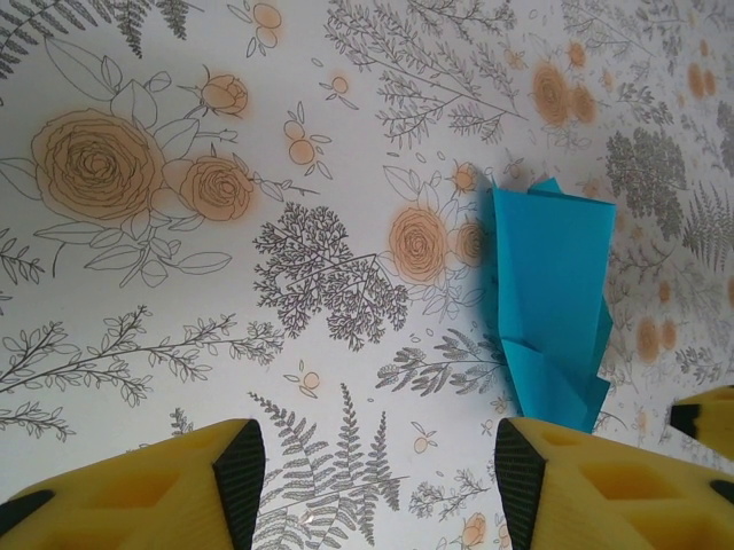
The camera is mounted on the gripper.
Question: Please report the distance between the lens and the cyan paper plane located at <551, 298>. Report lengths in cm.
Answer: It's about 25.8 cm away.

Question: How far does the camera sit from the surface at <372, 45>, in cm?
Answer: Estimated at 22.9 cm.

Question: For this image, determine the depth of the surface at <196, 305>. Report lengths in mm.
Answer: Maybe 172 mm.

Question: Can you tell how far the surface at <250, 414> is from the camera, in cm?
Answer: I'd estimate 18.1 cm.

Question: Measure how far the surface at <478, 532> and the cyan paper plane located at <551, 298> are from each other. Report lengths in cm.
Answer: roughly 13.8 cm

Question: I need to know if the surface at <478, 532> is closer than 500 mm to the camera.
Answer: Yes.

